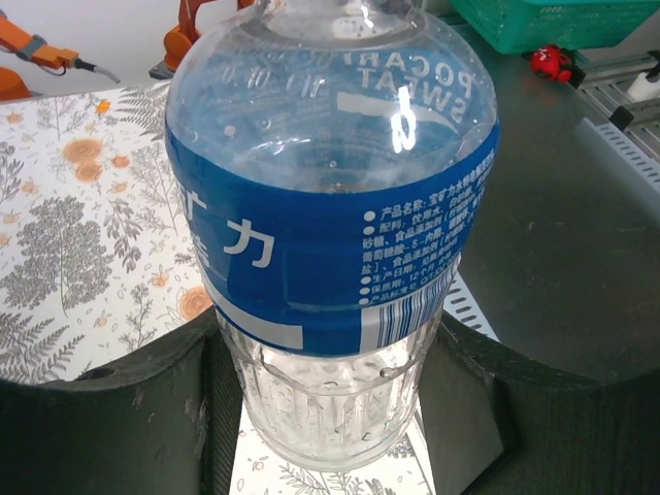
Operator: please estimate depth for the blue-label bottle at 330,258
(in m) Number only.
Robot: 0.067
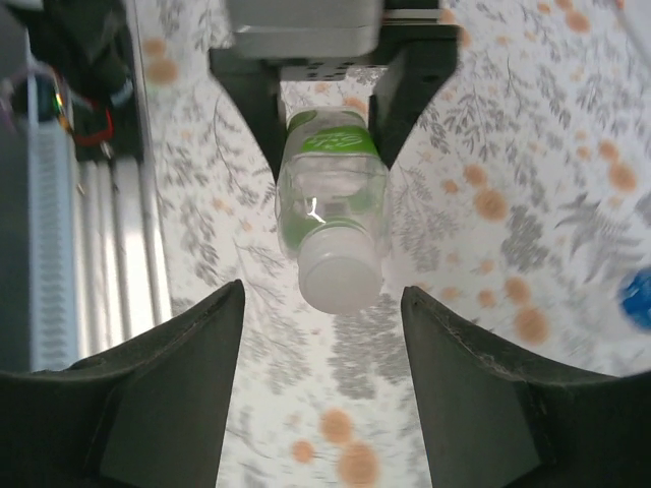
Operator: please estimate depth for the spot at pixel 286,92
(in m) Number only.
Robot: 0.505
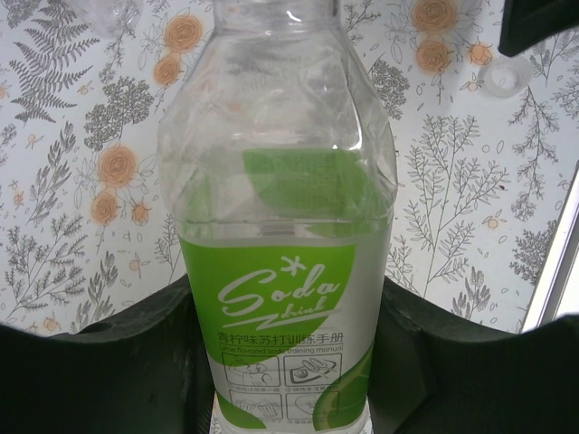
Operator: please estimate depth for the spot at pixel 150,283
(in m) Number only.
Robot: 0.322
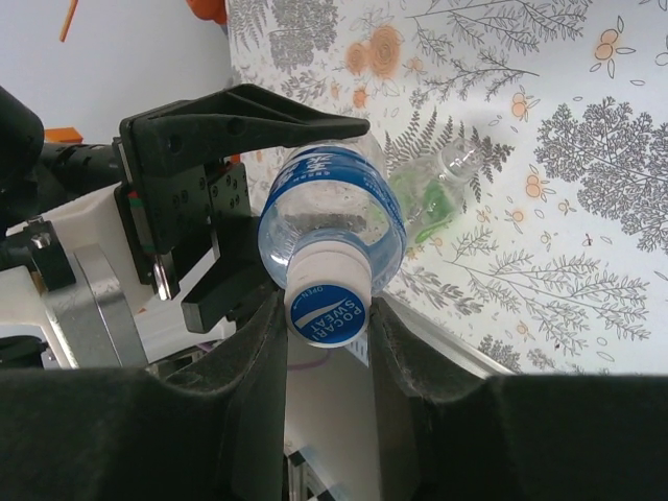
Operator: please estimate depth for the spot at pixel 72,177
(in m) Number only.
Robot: 0.207
